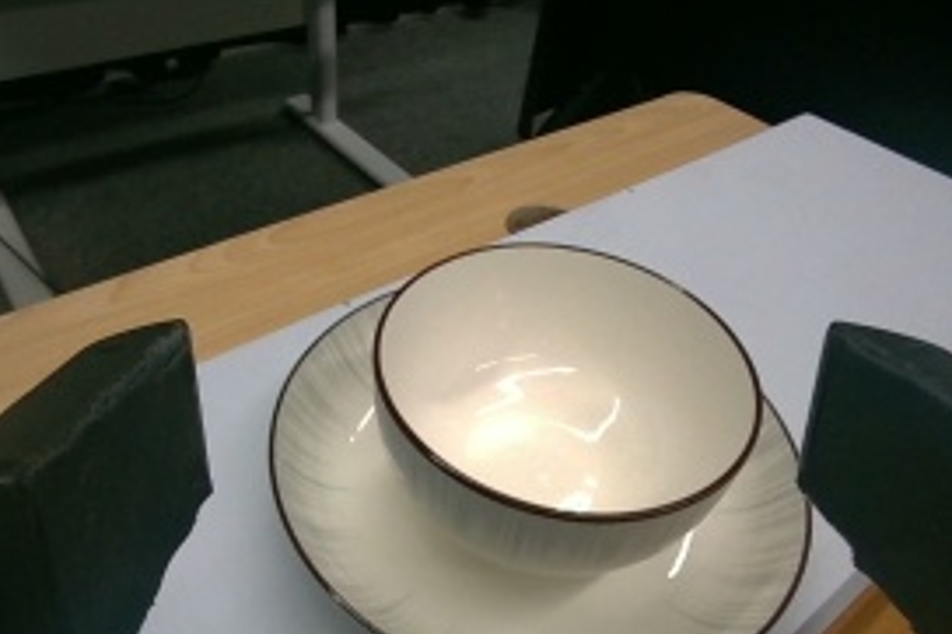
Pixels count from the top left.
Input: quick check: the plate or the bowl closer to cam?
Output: the plate
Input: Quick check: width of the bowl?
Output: about 11.1 cm
